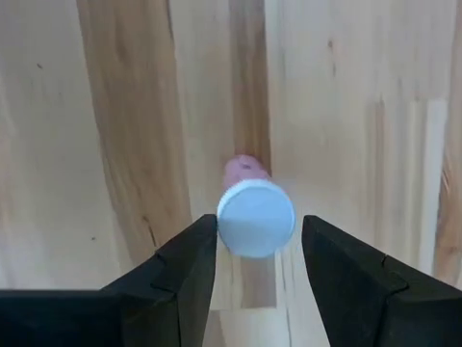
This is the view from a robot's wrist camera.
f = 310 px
Measured from the fingertips, the white cap near <255, 219> is 1 cm away.
